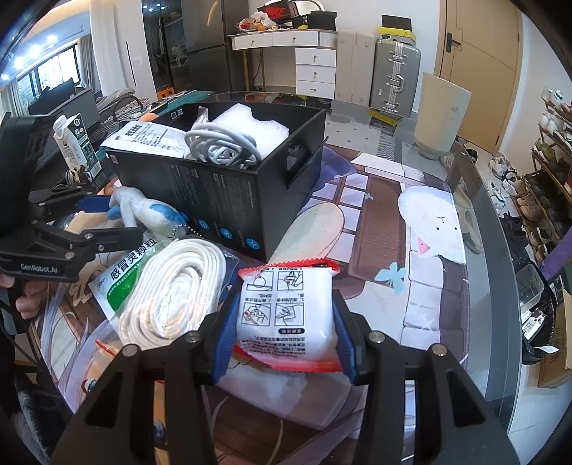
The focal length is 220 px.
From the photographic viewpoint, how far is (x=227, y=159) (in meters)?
0.11

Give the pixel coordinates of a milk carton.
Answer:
(75, 142)

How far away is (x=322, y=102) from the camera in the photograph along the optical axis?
17.54 inches

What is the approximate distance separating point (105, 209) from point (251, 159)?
187mm

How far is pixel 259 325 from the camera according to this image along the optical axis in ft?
0.33

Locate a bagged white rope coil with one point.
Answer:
(174, 289)

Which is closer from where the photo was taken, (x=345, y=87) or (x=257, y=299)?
(x=257, y=299)

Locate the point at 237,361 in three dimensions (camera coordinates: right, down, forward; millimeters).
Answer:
(-27, 72, 111)

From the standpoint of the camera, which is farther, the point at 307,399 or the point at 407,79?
the point at 407,79

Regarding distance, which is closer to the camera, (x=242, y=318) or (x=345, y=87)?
(x=242, y=318)

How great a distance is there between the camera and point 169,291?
0.12 meters

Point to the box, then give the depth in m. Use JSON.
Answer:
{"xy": [221, 193], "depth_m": 0.117}

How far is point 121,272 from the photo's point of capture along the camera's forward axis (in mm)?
139

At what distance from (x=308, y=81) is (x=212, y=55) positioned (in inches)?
40.54

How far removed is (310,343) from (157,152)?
0.545 ft

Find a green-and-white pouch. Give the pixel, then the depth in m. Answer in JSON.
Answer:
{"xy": [118, 274], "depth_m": 0.138}

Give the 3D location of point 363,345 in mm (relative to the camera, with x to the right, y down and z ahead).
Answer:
(31, 41, 73)

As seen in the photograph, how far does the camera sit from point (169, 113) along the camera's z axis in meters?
0.20

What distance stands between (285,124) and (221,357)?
0.613 ft

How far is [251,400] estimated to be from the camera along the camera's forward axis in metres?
0.10

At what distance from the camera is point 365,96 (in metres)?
1.43
